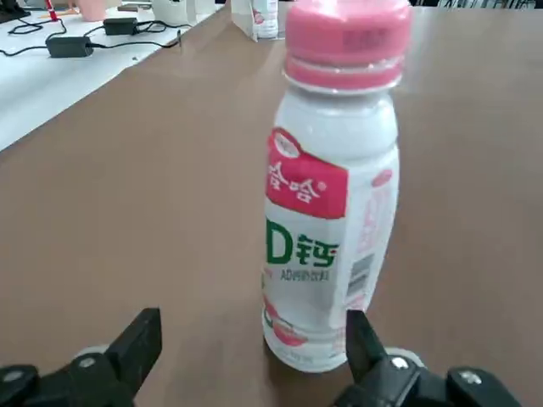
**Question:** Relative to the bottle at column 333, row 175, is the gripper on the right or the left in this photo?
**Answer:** Left.

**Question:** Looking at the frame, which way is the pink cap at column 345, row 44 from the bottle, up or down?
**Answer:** Up.

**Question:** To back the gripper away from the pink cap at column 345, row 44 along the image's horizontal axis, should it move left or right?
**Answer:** Left.

